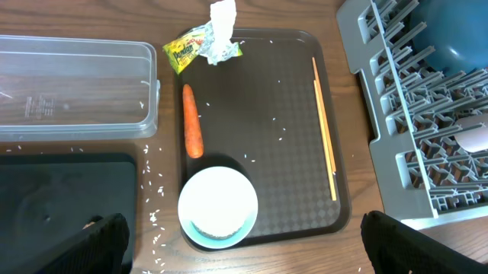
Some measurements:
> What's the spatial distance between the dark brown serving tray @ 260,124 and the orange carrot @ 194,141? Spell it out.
one hundred thirty millimetres
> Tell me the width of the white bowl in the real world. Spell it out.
one hundred twenty millimetres
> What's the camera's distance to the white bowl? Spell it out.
four hundred three millimetres
